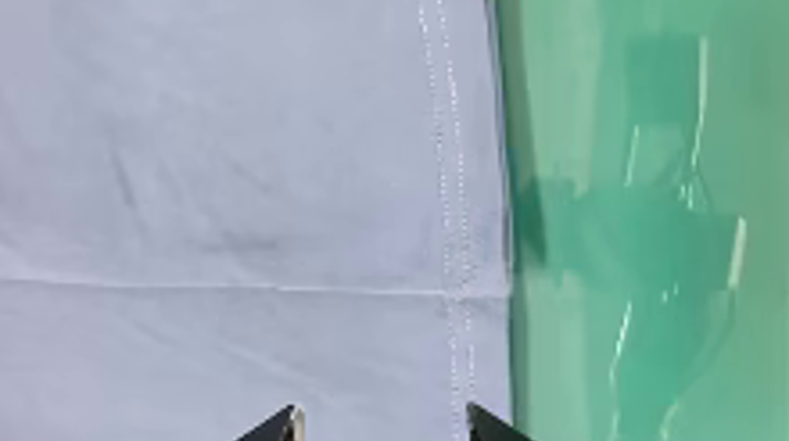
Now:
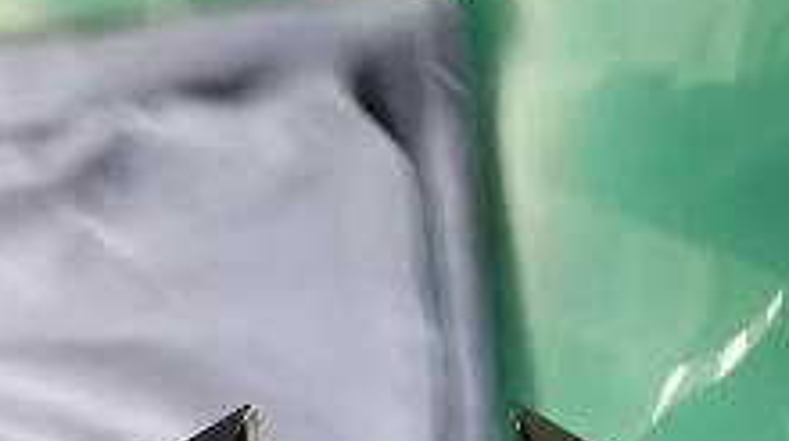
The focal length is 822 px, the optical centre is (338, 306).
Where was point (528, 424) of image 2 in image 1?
on the gripper
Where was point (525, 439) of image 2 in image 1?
on the gripper
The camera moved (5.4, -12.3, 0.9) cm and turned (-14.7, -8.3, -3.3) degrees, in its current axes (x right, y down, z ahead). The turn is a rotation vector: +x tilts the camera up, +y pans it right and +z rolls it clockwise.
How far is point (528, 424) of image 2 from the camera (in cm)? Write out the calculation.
Same point in image 1: it moves with the camera, so can't triangulate
Estimated depth ≈ 15.3 cm
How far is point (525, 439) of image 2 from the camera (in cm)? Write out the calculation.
Same point in image 1: it moves with the camera, so can't triangulate
Estimated depth ≈ 15.1 cm
